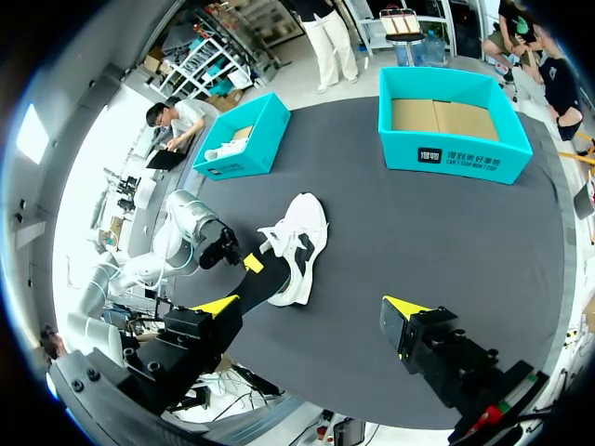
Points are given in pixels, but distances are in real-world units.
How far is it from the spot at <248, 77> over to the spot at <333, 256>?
about 3.570 m
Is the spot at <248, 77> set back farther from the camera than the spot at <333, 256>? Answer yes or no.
yes
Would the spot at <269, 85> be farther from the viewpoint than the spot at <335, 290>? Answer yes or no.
yes
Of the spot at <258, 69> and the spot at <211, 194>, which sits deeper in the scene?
the spot at <258, 69>
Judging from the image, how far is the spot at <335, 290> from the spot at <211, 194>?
about 0.699 m
